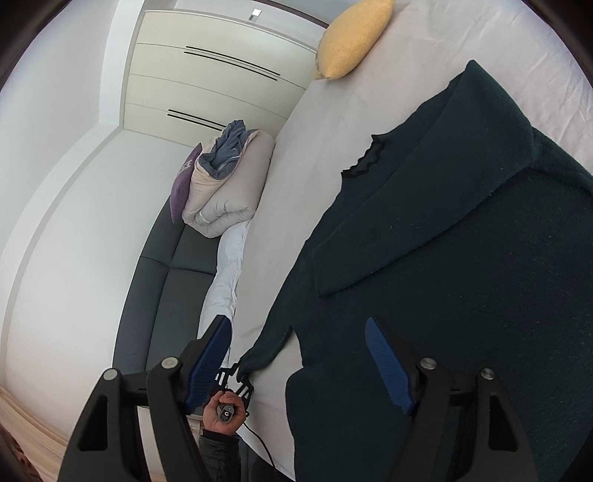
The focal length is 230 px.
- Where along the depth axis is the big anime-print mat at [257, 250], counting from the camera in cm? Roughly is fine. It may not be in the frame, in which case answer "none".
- none
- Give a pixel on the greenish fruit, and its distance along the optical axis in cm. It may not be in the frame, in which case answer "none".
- none
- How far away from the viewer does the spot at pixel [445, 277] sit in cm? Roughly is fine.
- about 17 cm
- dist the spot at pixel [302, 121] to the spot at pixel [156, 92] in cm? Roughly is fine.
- about 202 cm
